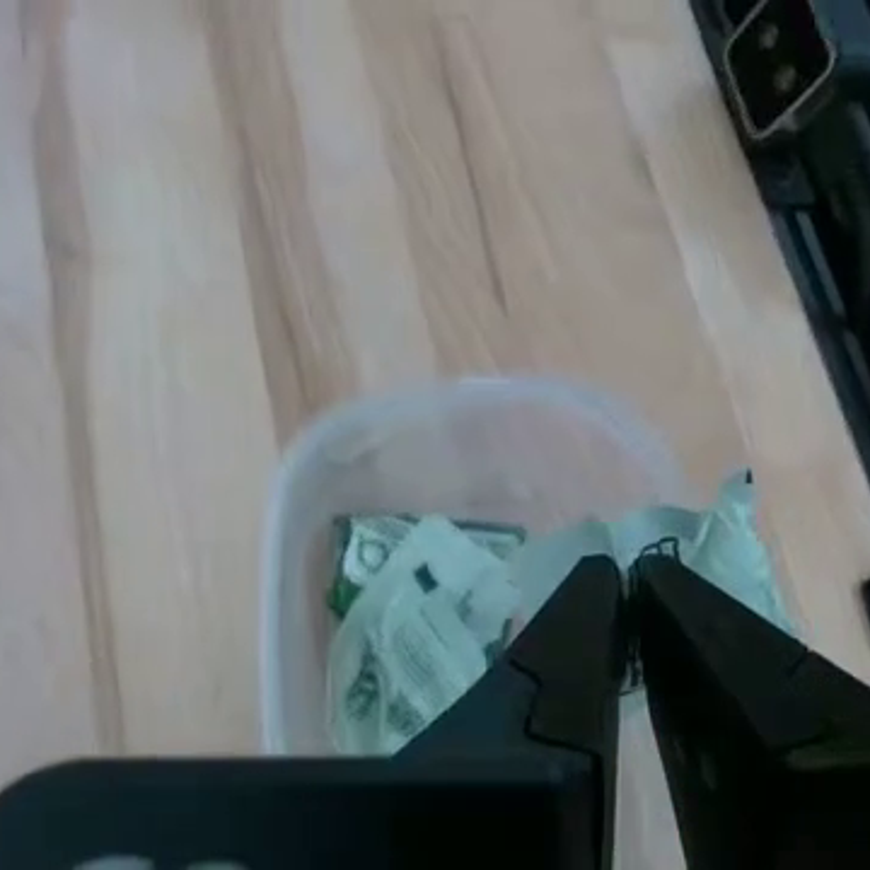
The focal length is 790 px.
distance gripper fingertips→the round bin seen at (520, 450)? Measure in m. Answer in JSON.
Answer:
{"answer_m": 0.122}
